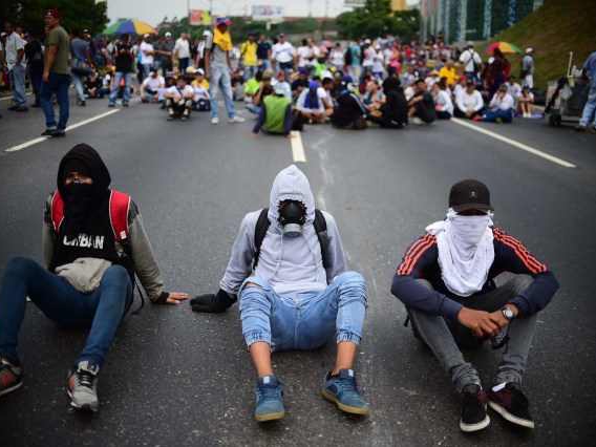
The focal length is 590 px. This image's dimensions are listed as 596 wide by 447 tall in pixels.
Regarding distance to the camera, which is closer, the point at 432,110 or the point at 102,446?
the point at 102,446

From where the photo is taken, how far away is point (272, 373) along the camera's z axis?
318 cm

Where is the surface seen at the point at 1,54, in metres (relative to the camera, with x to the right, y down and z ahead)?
(-6.56, -3.75, 12.93)

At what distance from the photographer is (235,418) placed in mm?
3087

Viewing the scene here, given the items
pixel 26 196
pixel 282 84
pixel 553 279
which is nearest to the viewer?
pixel 553 279

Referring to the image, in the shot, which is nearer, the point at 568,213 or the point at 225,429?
the point at 225,429

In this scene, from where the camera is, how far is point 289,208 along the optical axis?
372 centimetres

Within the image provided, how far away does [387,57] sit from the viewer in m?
34.0

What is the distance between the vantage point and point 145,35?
2352cm

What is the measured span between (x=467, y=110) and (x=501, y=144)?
520 cm

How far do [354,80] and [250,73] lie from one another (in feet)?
20.3

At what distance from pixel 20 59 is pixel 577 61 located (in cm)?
2127

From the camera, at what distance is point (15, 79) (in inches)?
571

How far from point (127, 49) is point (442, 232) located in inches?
600

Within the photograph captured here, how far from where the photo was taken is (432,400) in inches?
131

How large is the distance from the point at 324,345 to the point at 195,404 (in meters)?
1.03

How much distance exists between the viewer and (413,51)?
153ft

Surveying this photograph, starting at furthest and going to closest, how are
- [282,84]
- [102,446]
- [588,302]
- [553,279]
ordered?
[282,84]
[588,302]
[553,279]
[102,446]

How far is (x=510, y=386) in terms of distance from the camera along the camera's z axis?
10.4ft

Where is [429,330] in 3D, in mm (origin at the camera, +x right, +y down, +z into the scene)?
(760, 614, 3392)

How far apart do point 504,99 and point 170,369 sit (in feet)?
49.0

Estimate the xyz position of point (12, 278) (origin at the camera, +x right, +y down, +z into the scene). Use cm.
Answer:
(-160, 31, 327)

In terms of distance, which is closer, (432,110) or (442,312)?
(442,312)
